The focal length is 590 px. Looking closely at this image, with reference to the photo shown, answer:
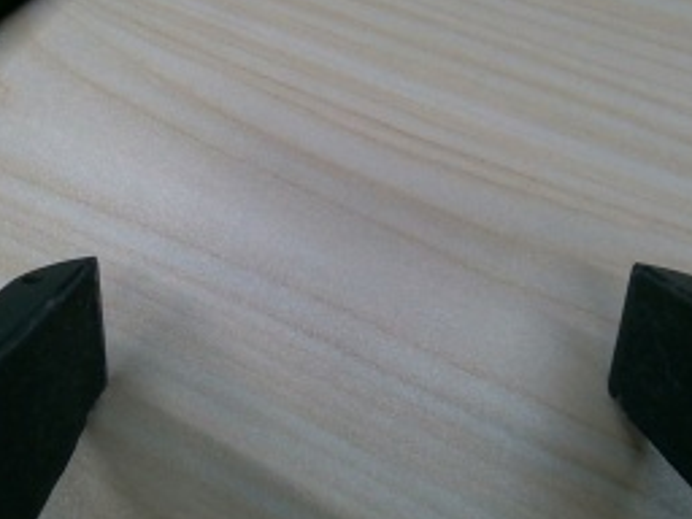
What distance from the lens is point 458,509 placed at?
0.313 feet

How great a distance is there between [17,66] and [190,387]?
8.7 cm

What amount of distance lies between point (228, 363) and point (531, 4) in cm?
11.5

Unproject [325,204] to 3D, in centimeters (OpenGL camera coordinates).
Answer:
(-0.4, 1.1, -11.8)

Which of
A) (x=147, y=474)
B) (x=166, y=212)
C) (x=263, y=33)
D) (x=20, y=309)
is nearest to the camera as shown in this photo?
(x=20, y=309)

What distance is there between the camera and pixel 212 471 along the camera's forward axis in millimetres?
95

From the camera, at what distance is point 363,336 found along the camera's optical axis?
10.7 centimetres

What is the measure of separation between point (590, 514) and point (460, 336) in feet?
0.111

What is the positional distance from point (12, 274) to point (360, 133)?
7.5cm

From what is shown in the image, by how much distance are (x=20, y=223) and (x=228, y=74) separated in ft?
0.182

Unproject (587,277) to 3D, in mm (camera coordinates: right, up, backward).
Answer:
(46, -3, -115)

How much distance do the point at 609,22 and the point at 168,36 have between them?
0.107 m

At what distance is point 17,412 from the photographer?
0.061 m

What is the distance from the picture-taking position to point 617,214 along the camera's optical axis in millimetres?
122

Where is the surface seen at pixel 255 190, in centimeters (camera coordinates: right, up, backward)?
(-1.9, 1.4, -11.9)

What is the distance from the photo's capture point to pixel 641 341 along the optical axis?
86mm

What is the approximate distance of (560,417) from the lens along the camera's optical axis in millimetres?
103

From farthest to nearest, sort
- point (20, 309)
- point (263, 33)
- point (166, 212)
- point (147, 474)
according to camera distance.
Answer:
1. point (263, 33)
2. point (166, 212)
3. point (147, 474)
4. point (20, 309)

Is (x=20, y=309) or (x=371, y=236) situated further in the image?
(x=371, y=236)

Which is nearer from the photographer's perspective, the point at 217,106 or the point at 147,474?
the point at 147,474

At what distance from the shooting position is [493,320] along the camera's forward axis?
11.0 cm

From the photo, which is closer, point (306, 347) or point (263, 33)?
point (306, 347)

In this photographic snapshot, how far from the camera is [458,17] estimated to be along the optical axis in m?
0.144
